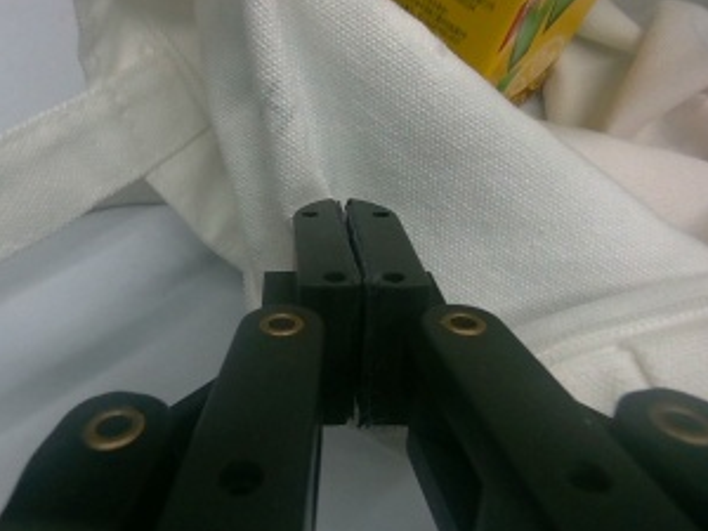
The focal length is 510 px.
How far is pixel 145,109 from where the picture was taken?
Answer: Approx. 14.4 cm.
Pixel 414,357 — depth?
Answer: Approx. 8.0 cm.
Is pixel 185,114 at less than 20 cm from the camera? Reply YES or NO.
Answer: YES.
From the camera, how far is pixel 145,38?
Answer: Approx. 14.1 cm.
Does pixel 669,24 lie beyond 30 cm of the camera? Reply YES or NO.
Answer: NO.
